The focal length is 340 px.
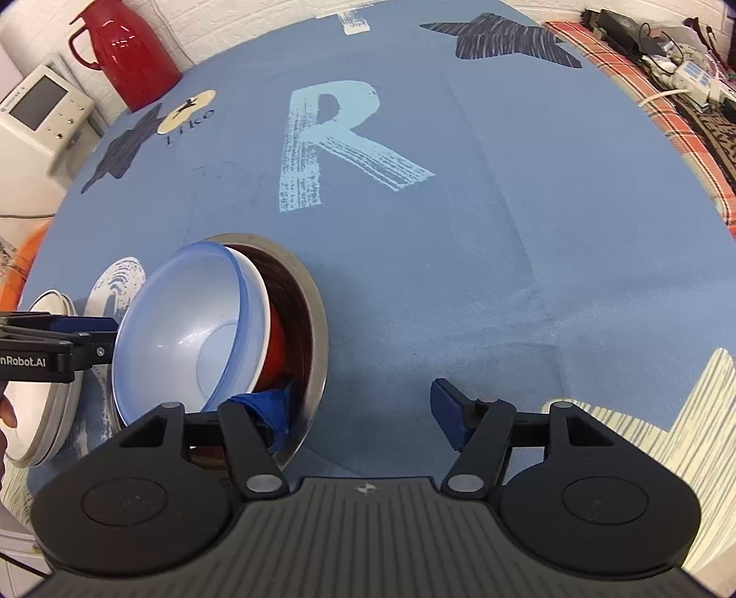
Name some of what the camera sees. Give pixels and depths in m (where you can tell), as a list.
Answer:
- red bowl (276, 350)
- tilted blue bowl (184, 331): 0.164 m
- red jug (134, 55): 0.423 m

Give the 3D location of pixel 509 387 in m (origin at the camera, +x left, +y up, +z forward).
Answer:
(-0.071, -0.044, 0.157)

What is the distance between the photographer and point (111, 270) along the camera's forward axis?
27.6cm

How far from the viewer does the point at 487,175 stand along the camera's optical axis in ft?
0.719

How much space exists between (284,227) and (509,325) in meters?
0.165

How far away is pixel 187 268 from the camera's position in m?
0.147

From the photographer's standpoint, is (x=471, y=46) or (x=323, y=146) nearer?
(x=323, y=146)

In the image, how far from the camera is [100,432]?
195mm

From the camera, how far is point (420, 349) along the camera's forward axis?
177 mm

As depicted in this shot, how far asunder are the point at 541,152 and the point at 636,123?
13.2cm

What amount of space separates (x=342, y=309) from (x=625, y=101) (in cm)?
35.1

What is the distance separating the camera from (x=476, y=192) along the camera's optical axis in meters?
0.214

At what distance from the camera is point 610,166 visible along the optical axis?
20.0 cm

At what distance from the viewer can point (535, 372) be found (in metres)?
0.157

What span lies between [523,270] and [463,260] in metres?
0.036

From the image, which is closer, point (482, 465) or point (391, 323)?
point (482, 465)

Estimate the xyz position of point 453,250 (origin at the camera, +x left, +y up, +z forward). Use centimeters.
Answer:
(-5.1, 2.9, 19.9)

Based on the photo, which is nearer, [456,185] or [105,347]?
[105,347]
